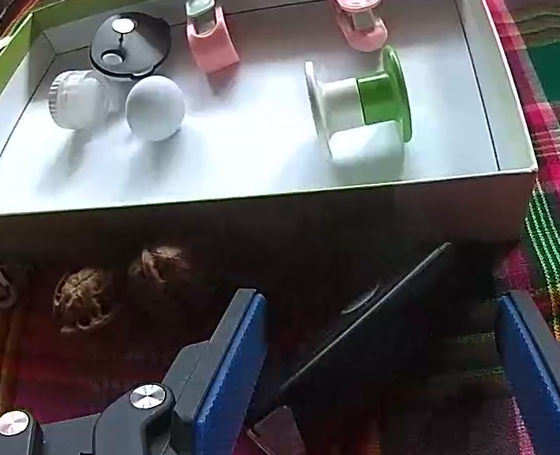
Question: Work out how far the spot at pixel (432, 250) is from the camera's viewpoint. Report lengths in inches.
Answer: 4.9 inches.

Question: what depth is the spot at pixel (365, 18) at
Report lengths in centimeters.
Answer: 18.7 centimeters.

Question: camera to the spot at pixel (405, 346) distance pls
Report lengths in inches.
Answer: 4.9 inches.

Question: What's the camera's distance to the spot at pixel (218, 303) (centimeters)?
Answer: 13.9 centimeters.

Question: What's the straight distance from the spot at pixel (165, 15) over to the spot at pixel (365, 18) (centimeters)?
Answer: 11.5 centimeters.

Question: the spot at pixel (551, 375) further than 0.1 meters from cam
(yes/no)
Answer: No.

